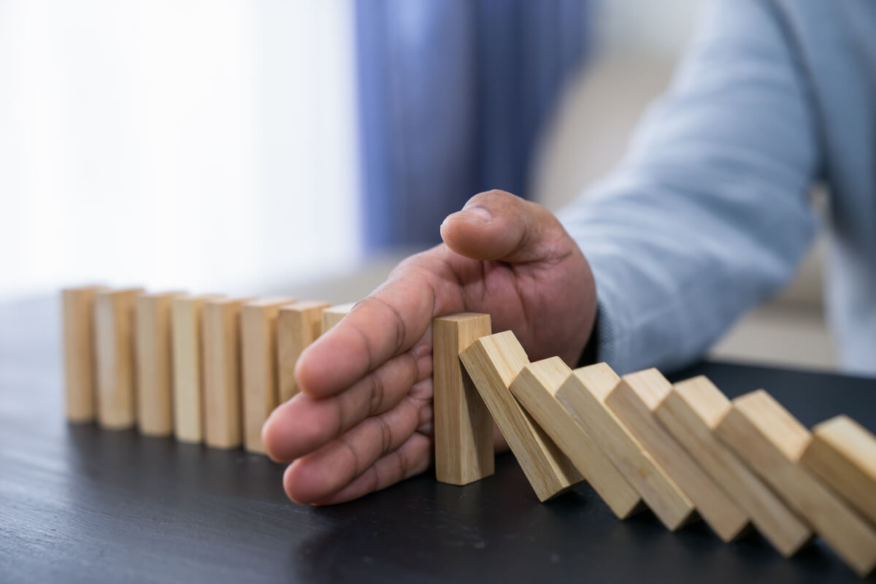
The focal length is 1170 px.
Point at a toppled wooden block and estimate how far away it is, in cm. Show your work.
Pixel: (512, 418)
Edge pixels: (481, 338), (558, 494)
Apparent span = √((558 − 481)² + (494 − 338)²) = 174 px
True span ≈ 7.1 cm
Depth = focal length × true span ÷ apparent span = 1170 × 7.1 ÷ 174 = 47.7 cm
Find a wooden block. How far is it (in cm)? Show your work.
Pixel: (724, 465)
Edge pixels: (674, 386), (794, 551)
Apparent span = √((794 − 674)² + (551 − 386)²) = 204 px
True span ≈ 7.4 cm
Depth = focal length × true span ÷ apparent span = 1170 × 7.4 ÷ 204 = 42.4 cm
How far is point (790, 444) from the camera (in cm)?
41.2
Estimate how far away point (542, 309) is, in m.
0.551
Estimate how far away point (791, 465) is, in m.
0.407
